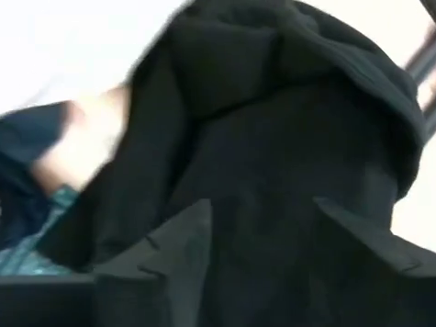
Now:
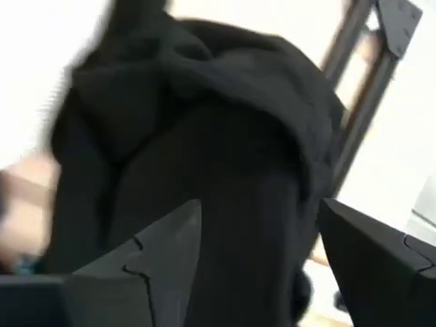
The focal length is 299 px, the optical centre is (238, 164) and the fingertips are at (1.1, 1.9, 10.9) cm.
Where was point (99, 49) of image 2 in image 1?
[197, 3]
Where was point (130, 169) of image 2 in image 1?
[214, 129]
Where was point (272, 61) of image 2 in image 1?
[373, 61]
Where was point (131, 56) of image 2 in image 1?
[232, 20]
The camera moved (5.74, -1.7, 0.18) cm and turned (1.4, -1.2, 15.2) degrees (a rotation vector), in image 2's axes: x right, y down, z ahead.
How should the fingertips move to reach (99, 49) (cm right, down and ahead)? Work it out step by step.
In image 1: (197, 3)
Lens distortion: small
Corrected for the turn = (197, 3) rotated by (-1.4, 1.2, -15.2) degrees = (165, 28)
Parallax in x = 165 - 99 = 66 px
Pixels from centre = 165 - 238 = -73 px
Depth = (focal length * move right - pixels from centre * move ahead) / parallax = (299 * 5.74 - (-73) * 0.18) / 66 = (1716.26 - (-13.14)) / 66 = 1729.4 / 66 = 26.2 cm
Right of the camera: about -12.3 cm
Down from the camera: about -10.2 cm
Offset = (right, down, depth) - fingertips = (-12.3, -10.2, 26.2) - (1.1, 1.9, 10.9) = (-13.4, -12.1, 15.3) cm
Would the fingertips close on that exact spot? no
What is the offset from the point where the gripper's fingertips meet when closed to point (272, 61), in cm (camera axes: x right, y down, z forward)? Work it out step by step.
In image 1: (373, 61)
Lens distortion: small
Corrected for the turn = (373, 61) rotated by (-1.4, 1.2, -15.2) degrees = (348, 36)
Parallax in x = 348 - 272 = 76 px
Pixels from centre = 348 - 238 = 110 px
Depth = (focal length * move right - pixels from centre * move ahead) / parallax = (299 * 5.74 - 110 * 0.18) / 76 = (1716.26 - 19.8) / 76 = 1696.46 / 76 = 22.3 cm
Right of the camera = (x - centre x) * depth / focal length = (272 - 238) * 22.3 / 299 = 2.5 cm
Down from the camera = (y - centre y) * depth / focal length = (61 - 164) * 22.3 / 299 = -7.7 cm
Offset = (right, down, depth) - fingertips = (2.5, -7.7, 22.3) - (1.1, 1.9, 10.9) = (1.4, -9.6, 11.4) cm
Would the fingertips close on that exact spot? no
